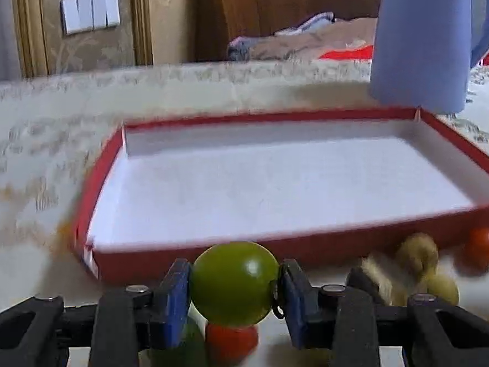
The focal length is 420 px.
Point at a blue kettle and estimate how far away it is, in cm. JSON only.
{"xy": [427, 47], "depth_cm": 48.8}
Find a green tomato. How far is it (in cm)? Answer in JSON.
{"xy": [231, 279], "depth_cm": 13.4}
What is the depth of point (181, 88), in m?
0.607
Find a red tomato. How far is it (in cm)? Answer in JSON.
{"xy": [483, 249], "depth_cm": 23.4}
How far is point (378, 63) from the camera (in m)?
0.549
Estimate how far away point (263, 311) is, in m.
0.136
